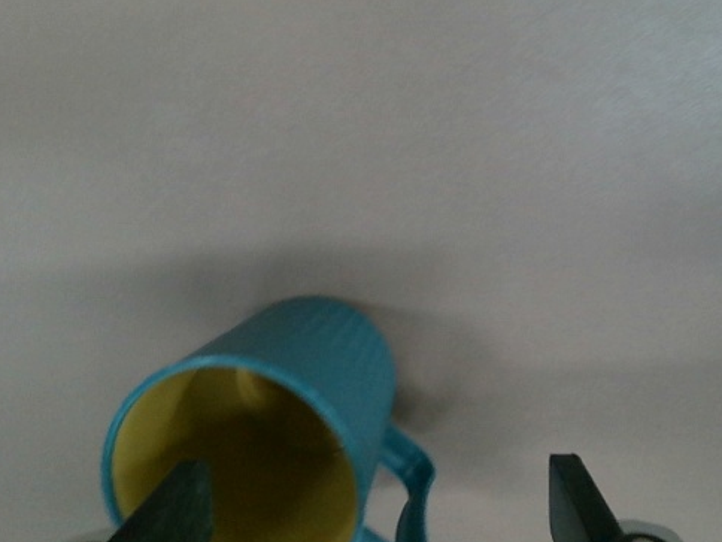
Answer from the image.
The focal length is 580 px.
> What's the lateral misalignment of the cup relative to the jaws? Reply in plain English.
Should be 1.9 inches left.
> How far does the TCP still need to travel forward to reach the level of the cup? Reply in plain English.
The cup: 3.6 inches.
